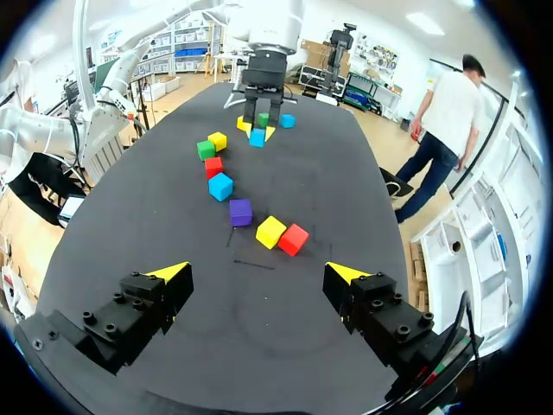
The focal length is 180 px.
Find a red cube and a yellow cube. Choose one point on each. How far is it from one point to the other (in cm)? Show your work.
Red cube: pixel (295, 238), depth ≈ 24.6 cm
Yellow cube: pixel (271, 229), depth ≈ 25.0 cm
Difference across the image ≈ 3.4 cm
Depth difference = 25.0 - 24.6 = 0.4 cm
Distance = √(difference across the image² + depth difference²) = √(3.4² + 0.4²) = 3.4 cm
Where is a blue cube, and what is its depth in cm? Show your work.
Pixel: (221, 183)
Edge pixels: (212, 195), (229, 177)
Size in pixels = √((229 - 212)² + (195 - 177)²) = 25 px
Physical size ≈ 4.1 cm
Depth = focal length · physical size / size in pixels = 180 · 4.1 / 25 = 29.5 cm
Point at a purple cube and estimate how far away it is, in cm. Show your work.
Pixel: (240, 207)
Edge pixels: (240, 200), (242, 226)
Size in pixels = √((242 - 240)² + (226 - 200)²) = 26 px
Physical size ≈ 3.9 cm
Depth = focal length · physical size / size in pixels = 180 · 3.9 / 26 = 27.0 cm
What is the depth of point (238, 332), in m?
0.183
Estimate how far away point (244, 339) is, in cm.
17.8
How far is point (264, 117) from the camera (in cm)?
47.0
